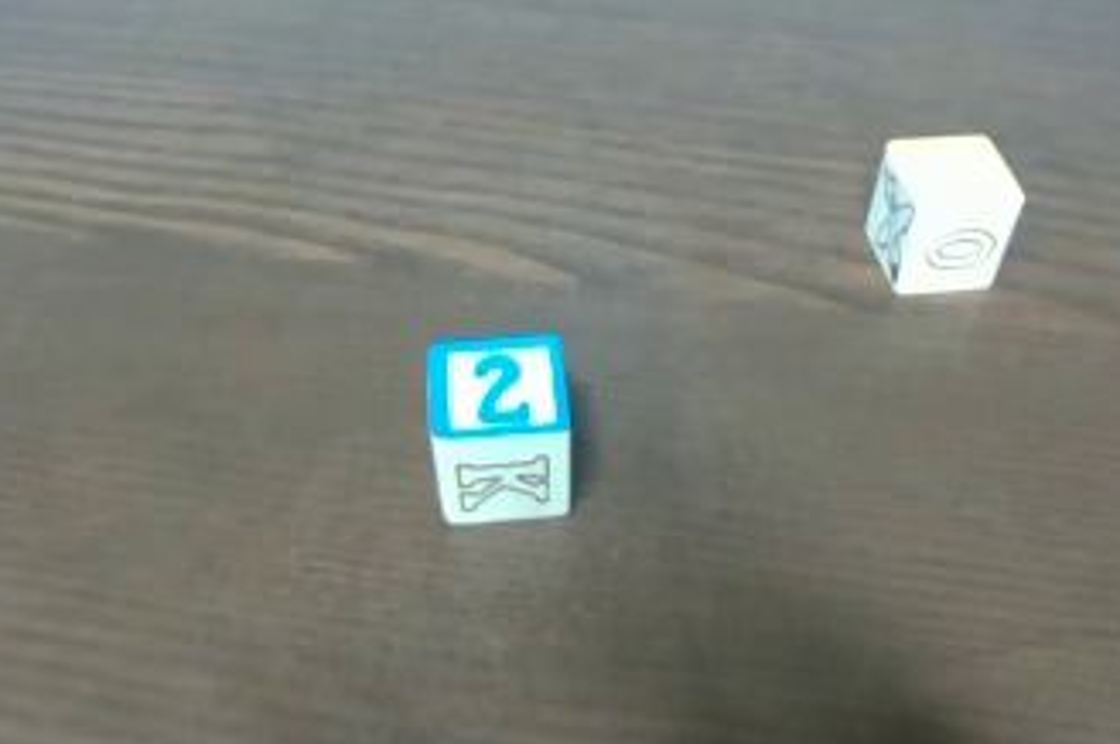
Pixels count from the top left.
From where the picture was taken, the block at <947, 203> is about 0.290 m away.
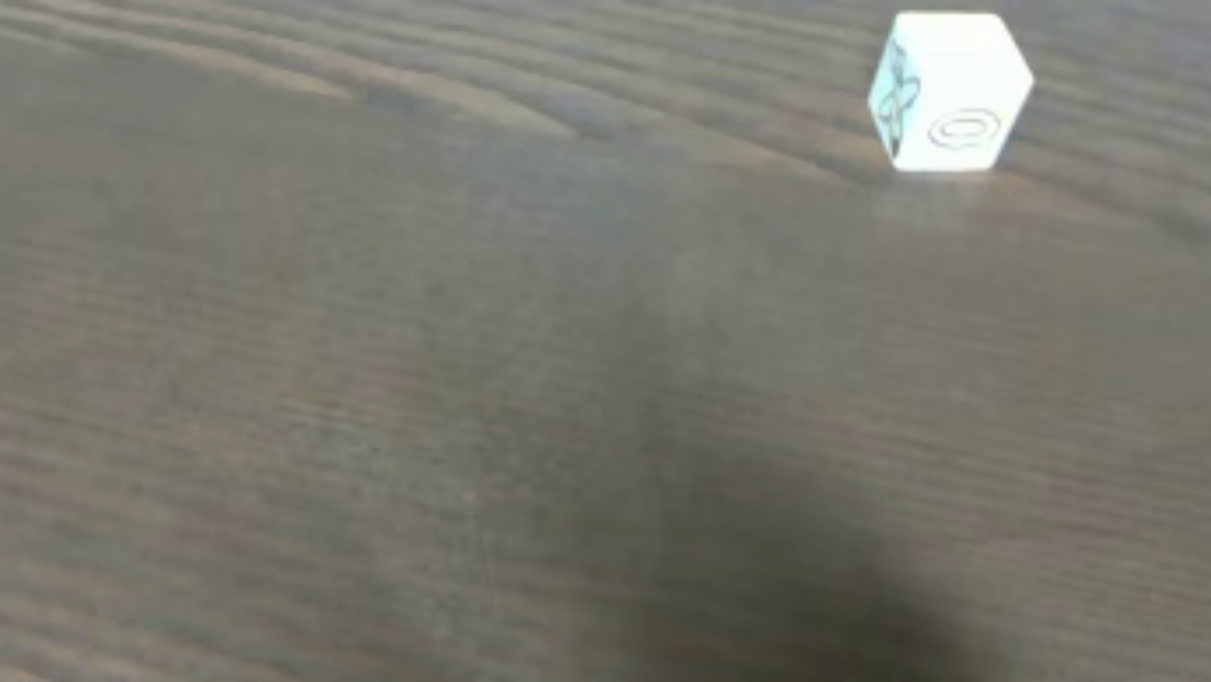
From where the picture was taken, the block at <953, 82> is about 0.292 m away.
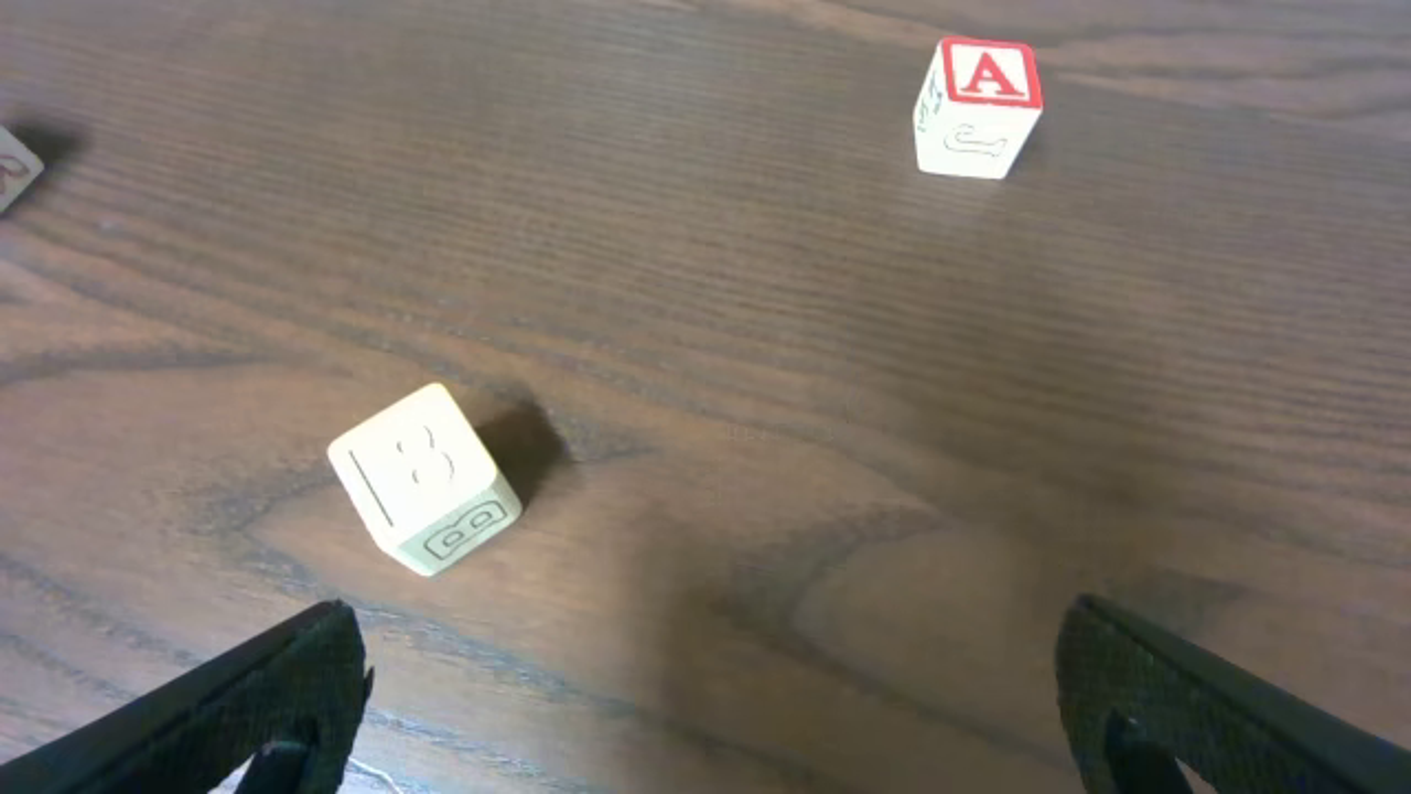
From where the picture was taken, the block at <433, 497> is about 0.158 m away.
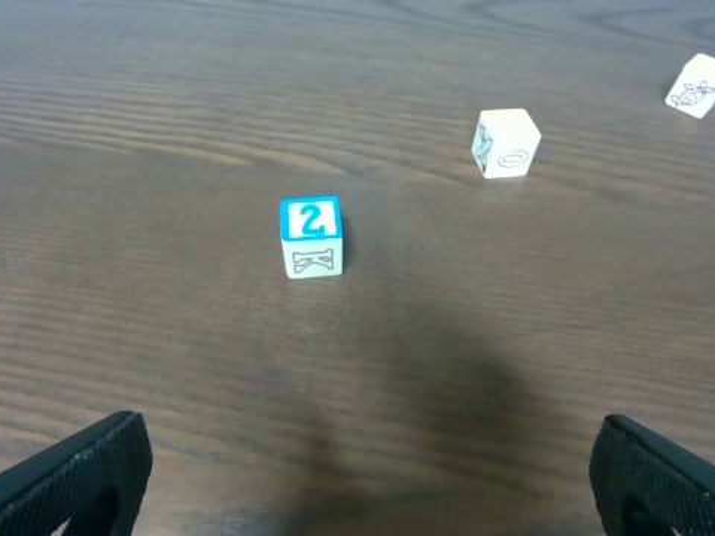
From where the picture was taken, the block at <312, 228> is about 0.236 m away.
